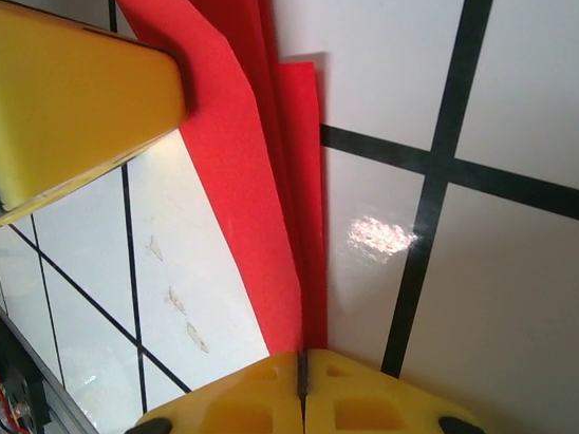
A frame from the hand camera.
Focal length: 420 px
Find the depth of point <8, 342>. 32.1 centimetres.
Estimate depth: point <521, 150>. 5.7 centimetres.
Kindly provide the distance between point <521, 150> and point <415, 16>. 2.5 centimetres.
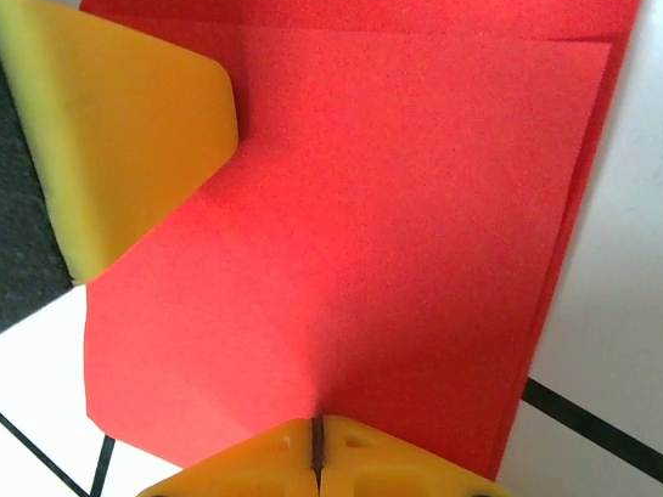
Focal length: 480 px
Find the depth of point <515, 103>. 6.9 centimetres.
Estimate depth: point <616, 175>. 6.6 centimetres.
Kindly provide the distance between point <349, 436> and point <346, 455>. 0.8 centimetres.
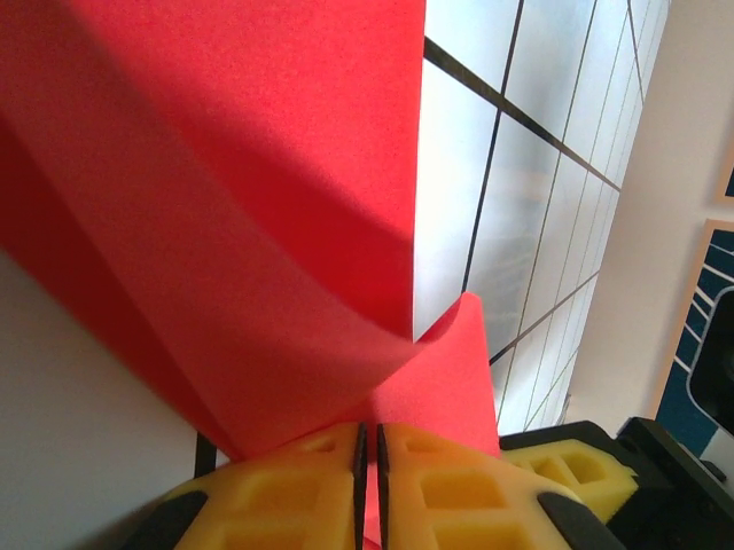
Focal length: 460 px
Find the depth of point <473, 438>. 13.4 centimetres.
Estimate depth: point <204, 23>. 5.2 centimetres.
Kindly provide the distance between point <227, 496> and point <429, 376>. 6.6 centimetres.
